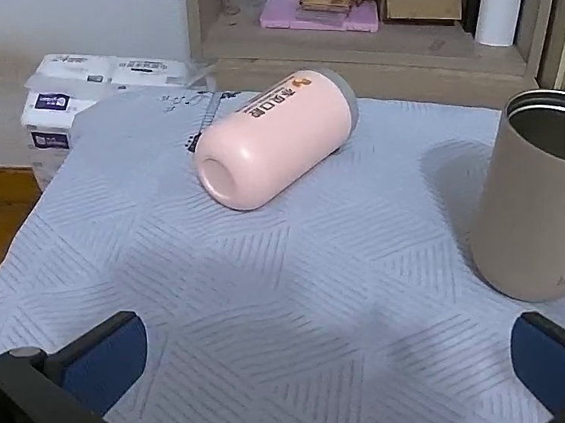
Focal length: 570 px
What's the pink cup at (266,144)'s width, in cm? 5.8 centimeters
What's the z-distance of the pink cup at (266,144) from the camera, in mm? 343 millimeters
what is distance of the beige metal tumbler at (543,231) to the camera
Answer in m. 0.275 meters
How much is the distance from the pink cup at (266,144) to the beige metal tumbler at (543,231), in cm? 16.7 centimeters
